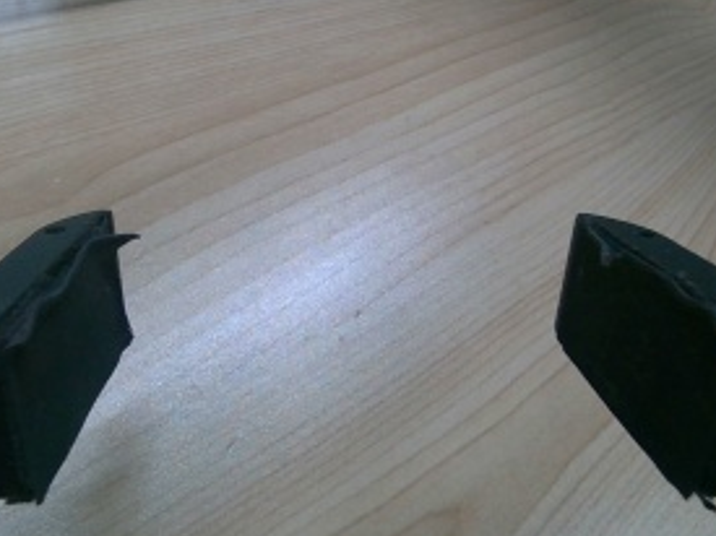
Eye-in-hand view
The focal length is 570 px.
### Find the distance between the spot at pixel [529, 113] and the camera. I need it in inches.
Roughly 9.2 inches.

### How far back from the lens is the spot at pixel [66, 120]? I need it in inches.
Roughly 6.4 inches.

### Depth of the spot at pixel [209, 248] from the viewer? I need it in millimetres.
Roughly 157 millimetres.

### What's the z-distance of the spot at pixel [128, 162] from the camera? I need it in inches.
Roughly 6.4 inches.

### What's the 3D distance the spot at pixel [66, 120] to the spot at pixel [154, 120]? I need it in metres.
Roughly 0.026 metres.

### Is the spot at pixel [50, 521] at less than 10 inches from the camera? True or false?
True.

